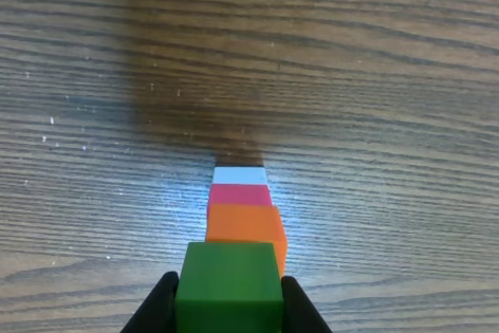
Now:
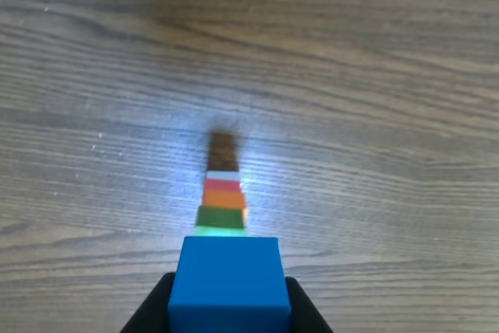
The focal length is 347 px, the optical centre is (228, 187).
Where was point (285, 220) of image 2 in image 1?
[334, 235]
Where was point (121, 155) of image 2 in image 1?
[85, 150]
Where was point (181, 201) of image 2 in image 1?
[178, 213]
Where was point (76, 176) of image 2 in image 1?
[24, 182]
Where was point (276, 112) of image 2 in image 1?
[318, 70]
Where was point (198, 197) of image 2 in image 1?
[202, 206]
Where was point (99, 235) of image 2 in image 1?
[67, 264]
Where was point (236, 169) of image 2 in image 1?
[258, 162]
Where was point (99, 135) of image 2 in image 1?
[51, 121]
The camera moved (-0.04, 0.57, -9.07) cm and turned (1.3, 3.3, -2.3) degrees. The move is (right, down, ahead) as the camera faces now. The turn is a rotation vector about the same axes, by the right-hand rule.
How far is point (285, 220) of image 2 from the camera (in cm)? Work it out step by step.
In image 1: (334, 235)
Lens distortion: small
Without the rotation = (334, 235) rotated by (-1.3, -3.3, 2.3) degrees = (311, 246)
Shift in x = 311 - 285 = 26 px
Pixels from centre = 311 - 228 = 83 px
Depth = (focal length × move right - pixels from centre × move ahead) / shift = (347 × (-0.04) - 83 × (-9.07)) / 26 = (-13.88 - (-752.81)) / 26 = 738.93 / 26 = 28.4 cm
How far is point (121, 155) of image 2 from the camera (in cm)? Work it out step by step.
In image 1: (85, 150)
Lens distortion: small
Without the rotation = (85, 150) rotated by (-1.3, -3.3, 2.3) degrees = (63, 151)
Shift in x = 63 - 121 = -58 px
Pixels from centre = 63 - 228 = -165 px
Depth = (focal length × move right - pixels from centre × move ahead) / shift = (347 × (-0.04) - (-165) × (-9.07)) / (-58) = (-13.88 - 1496.55) / (-58) = -1510.43 / (-58) = 26.0 cm
